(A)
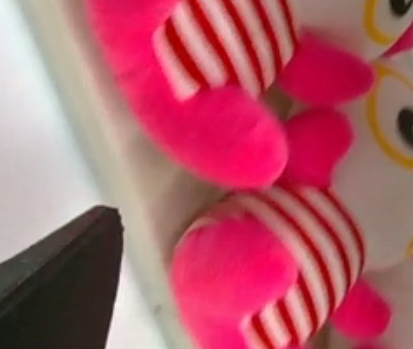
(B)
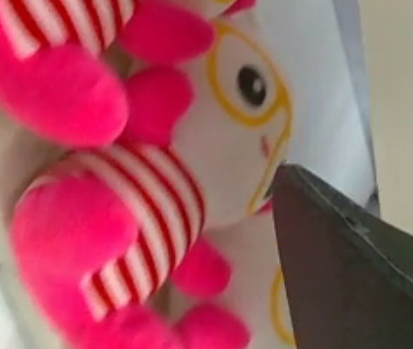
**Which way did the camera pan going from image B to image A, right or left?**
left

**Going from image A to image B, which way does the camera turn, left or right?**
right

